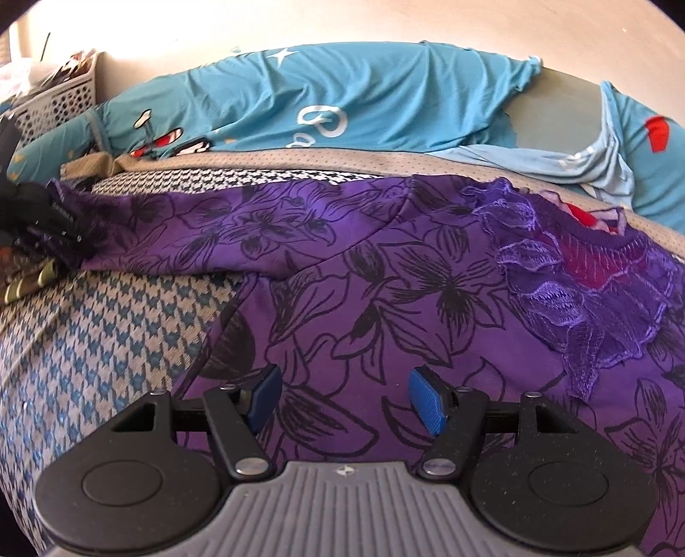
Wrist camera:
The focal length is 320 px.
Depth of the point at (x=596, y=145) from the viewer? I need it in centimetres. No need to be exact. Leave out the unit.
26

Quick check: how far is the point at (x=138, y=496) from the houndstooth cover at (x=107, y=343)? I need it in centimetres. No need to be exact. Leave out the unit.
23

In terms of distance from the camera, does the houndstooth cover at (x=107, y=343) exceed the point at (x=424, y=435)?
Yes

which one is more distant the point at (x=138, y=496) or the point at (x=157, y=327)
point at (x=157, y=327)

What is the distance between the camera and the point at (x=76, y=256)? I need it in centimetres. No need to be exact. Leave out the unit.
27

